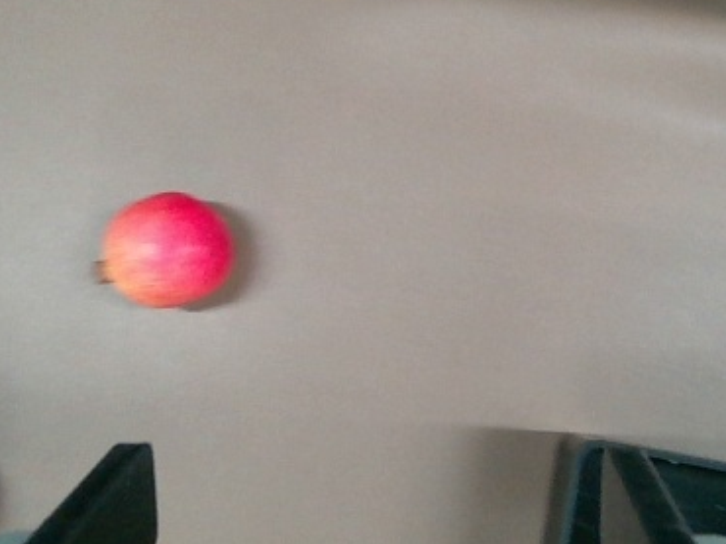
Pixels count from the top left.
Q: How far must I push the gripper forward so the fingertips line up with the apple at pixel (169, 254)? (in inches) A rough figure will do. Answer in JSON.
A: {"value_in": 12}
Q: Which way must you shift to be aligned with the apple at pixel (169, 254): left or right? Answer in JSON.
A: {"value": "left"}
